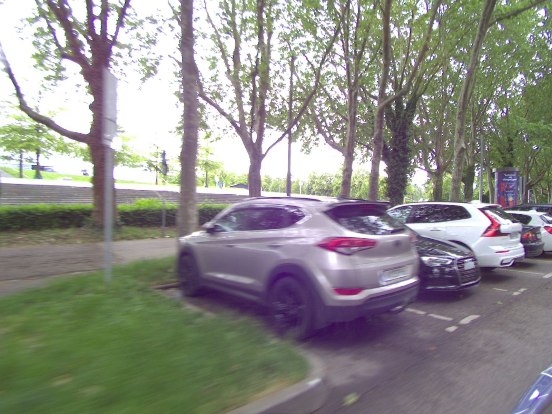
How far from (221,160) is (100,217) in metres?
34.7

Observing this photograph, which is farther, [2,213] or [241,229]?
[2,213]

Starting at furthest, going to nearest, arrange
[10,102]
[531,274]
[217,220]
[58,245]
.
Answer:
[58,245], [531,274], [217,220], [10,102]

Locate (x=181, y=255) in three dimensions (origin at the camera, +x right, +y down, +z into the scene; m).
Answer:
(-1.72, 0.85, 6.26)

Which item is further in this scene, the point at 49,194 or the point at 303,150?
the point at 303,150

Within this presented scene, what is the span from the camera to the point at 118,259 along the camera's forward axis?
8.83 m

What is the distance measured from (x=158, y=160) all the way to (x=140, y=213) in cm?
3778

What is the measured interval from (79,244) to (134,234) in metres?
2.39

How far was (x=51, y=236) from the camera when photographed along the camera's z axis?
11.3 m

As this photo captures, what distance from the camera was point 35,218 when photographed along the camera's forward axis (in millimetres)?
12461

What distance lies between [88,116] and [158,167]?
1601 inches

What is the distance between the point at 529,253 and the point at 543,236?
0.85 metres

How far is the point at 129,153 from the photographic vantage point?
35791 millimetres

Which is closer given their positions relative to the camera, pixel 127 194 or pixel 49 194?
pixel 49 194

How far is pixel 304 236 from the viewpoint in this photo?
3.94m

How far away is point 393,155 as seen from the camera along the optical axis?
26.2 meters

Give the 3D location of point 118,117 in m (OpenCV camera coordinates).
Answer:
(-2.79, -1.52, 6.04)

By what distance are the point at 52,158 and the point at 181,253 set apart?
126 feet

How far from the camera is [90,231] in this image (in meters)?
12.2

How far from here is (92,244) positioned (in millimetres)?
10904

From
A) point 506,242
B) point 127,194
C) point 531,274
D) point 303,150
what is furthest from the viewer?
point 303,150

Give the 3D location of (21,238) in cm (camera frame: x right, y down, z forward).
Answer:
(-798, 94, 1075)

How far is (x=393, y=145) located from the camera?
2607 cm
